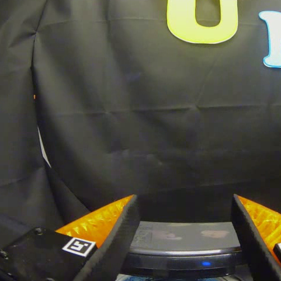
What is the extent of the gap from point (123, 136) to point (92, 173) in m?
0.211

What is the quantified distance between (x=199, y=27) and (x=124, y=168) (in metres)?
0.674

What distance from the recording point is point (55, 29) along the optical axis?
1.719 ft

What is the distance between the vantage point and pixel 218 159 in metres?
0.718

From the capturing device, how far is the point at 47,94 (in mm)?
582

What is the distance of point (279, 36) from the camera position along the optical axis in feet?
1.636

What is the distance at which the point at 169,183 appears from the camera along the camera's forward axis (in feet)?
2.551

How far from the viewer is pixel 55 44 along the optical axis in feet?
1.776

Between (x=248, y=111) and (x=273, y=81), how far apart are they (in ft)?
0.581

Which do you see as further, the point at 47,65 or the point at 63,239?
the point at 47,65

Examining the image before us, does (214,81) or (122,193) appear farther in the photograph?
(122,193)

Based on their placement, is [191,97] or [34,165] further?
[191,97]

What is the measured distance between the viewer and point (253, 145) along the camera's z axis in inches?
26.46

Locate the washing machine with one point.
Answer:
[186,257]

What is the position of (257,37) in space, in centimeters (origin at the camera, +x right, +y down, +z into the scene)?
(42.4, -46.1, 52.9)

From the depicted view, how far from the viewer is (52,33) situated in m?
0.525

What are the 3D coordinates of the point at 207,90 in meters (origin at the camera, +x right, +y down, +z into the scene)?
(0.238, -0.207, 0.638)

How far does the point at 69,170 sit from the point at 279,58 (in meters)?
0.972
